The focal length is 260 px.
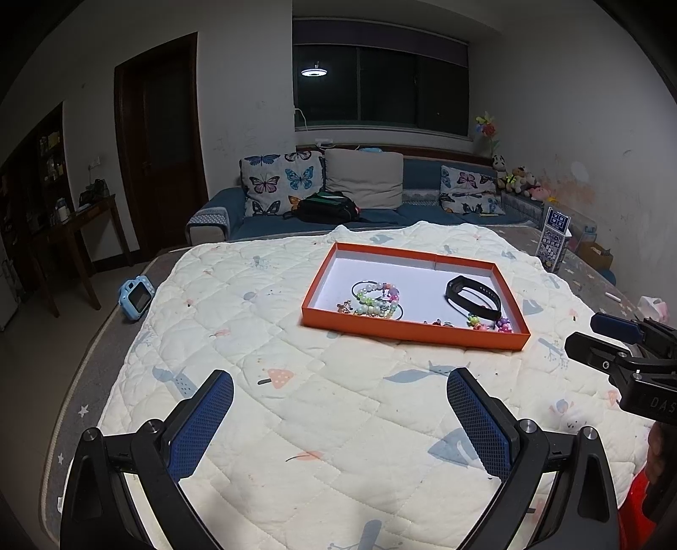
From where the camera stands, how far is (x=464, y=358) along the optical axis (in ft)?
0.92

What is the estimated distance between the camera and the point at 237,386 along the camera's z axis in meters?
0.25

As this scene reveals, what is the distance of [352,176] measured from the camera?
5.881 ft

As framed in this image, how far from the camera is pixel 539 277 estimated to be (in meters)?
0.41

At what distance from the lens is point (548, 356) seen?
259 millimetres

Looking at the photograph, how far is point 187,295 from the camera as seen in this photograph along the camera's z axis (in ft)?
1.28

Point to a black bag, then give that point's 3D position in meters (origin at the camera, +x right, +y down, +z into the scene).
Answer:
(328,207), at (-0.069, -0.534, 1.554)

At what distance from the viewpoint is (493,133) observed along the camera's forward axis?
1886 mm

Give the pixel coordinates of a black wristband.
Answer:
[473,297]

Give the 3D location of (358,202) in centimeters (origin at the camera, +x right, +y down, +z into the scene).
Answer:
(14.1, -67.3, 182.0)

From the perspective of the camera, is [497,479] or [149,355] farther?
[149,355]

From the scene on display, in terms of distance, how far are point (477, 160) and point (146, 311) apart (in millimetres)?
2885

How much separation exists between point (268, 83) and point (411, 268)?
1993 mm

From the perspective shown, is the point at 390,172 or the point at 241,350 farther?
the point at 390,172

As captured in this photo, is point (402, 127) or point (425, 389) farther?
point (402, 127)

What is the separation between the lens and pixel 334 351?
296mm

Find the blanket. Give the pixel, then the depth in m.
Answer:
[295, 360], 0.285 m

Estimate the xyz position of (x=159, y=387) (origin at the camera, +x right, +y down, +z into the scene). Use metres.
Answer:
(-0.211, 0.110, 0.239)

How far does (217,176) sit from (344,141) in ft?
4.12

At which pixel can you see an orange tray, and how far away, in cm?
(409, 330), 29.8 cm

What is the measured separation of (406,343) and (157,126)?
2572 mm
